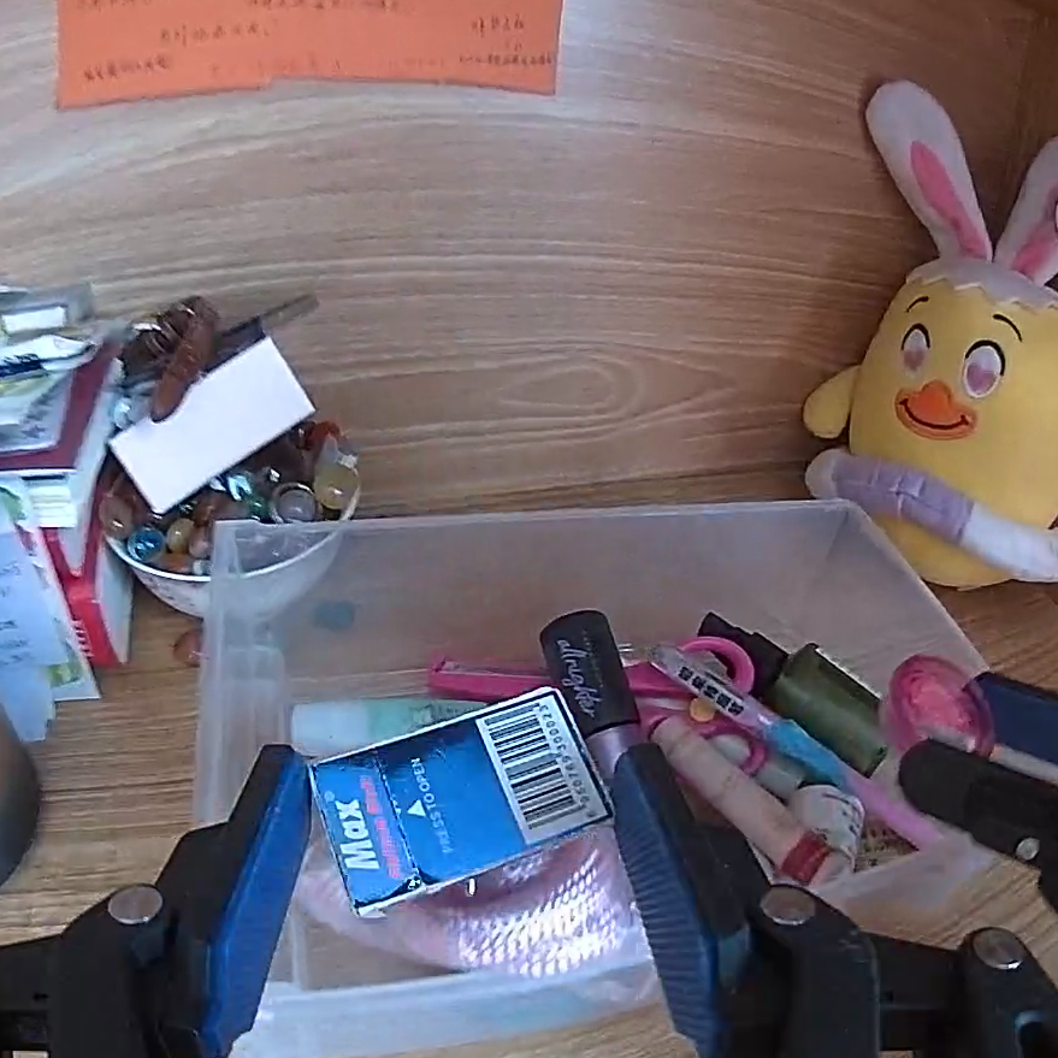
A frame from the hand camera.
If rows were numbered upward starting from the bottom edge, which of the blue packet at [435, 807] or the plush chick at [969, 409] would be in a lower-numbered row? the blue packet
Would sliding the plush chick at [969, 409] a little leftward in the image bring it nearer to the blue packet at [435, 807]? yes
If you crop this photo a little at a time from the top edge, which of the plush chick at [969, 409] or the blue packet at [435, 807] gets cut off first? the plush chick
